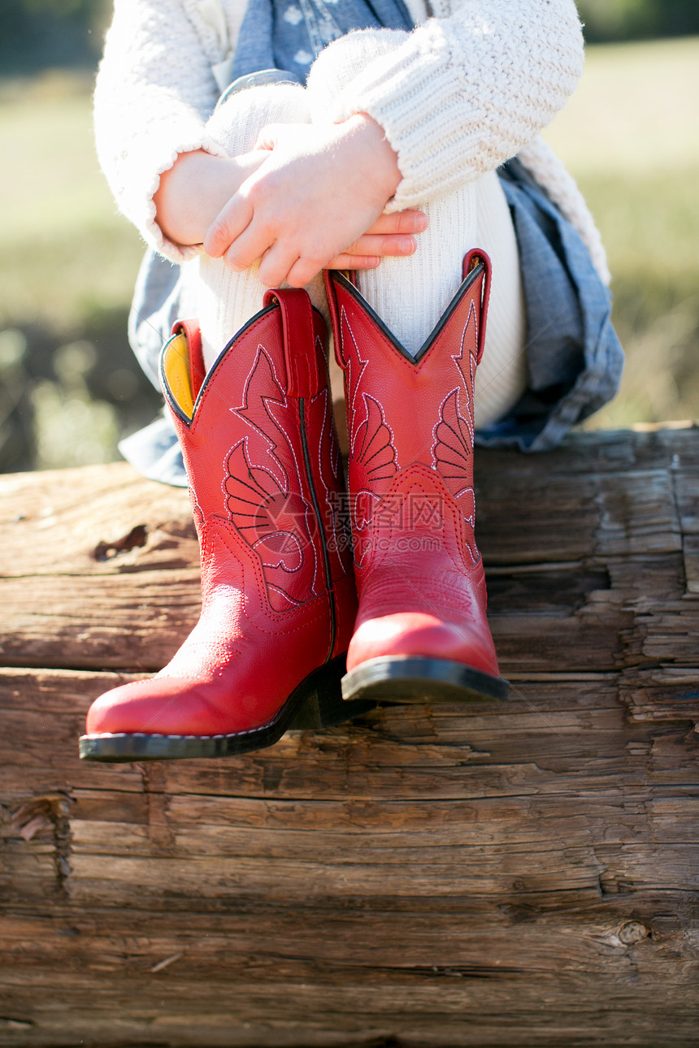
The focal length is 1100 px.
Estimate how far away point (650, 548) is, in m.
0.635
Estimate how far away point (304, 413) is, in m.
0.552
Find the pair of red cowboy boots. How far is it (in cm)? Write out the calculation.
Pixel: (306, 532)
Endpoints: (243, 751), (474, 252)
Span in the image = √((474 − 243)² + (751 − 252)²) = 550 px
Real span ≈ 26.5 cm
Depth = focal length × real span ÷ span in the image = 1100 × 26.5 ÷ 550 = 53.0 cm
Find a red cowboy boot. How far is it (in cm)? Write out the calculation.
Pixel: (249, 552)
Endpoints: (221, 755), (287, 290)
Span in the image = √((287 − 221)² + (755 − 290)²) = 470 px
Real span ≈ 23.0 cm
Depth = focal length × real span ÷ span in the image = 1100 × 23.0 ÷ 470 = 53.8 cm
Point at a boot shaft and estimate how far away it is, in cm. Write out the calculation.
Pixel: (264, 443)
Endpoints: (242, 330), (301, 604)
Span in the image = √((301 − 242)² + (604 − 330)²) = 280 px
Real span ≈ 13.8 cm
Depth = focal length × real span ÷ span in the image = 1100 × 13.8 ÷ 280 = 54.2 cm
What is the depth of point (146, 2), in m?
0.619
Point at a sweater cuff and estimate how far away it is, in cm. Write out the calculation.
Pixel: (152, 183)
Endpoints: (149, 246), (180, 130)
Span in the image = √((180 − 149)² + (246 − 130)²) = 120 px
Real span ≈ 5.9 cm
Depth = focal length × real span ÷ span in the image = 1100 × 5.9 ÷ 120 = 54.1 cm
